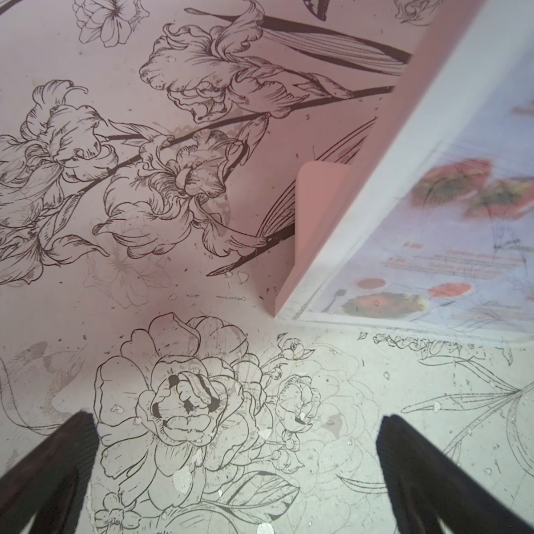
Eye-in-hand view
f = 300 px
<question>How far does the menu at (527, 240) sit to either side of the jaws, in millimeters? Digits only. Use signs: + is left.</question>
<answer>-89</answer>
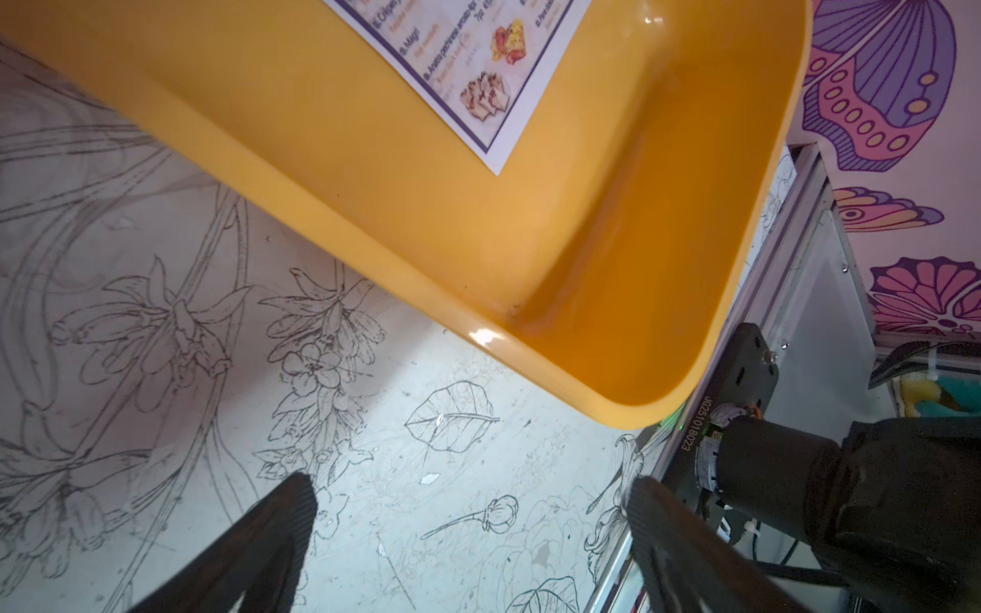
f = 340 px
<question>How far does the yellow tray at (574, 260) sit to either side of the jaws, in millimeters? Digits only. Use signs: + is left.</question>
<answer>-55</answer>
